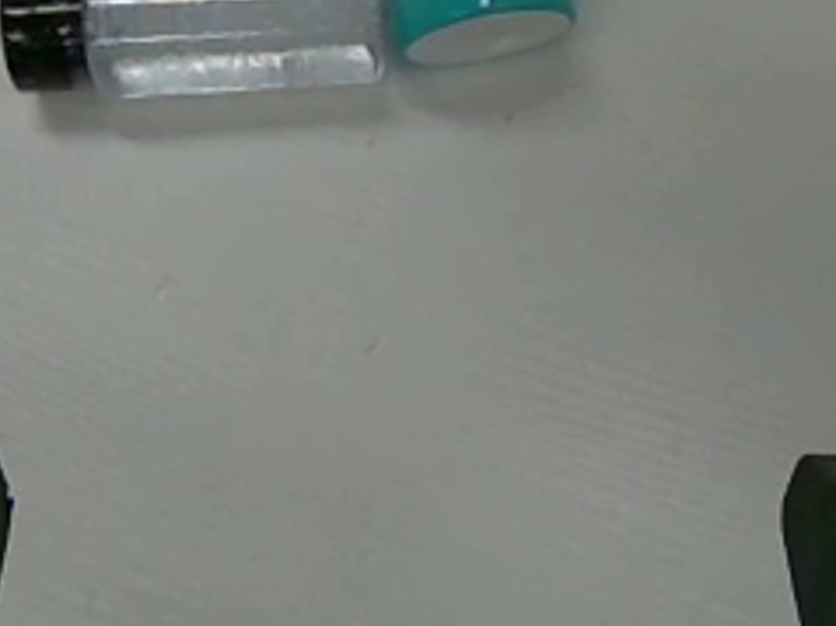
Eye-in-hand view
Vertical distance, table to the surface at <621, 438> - 0.0 cm.
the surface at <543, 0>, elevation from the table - 3.8 cm.
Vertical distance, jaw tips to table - 19.3 cm.
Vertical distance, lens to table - 34.3 cm.
